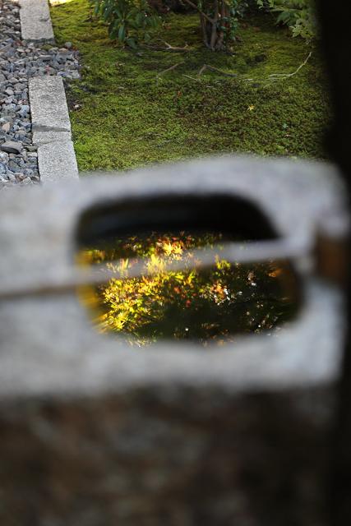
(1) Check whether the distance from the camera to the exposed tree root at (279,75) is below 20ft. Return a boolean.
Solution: True
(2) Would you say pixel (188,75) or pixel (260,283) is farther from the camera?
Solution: Pixel (188,75)
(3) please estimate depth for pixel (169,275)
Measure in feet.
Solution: Approx. 8.4ft
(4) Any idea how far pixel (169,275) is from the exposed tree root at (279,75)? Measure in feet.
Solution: Approx. 7.8ft
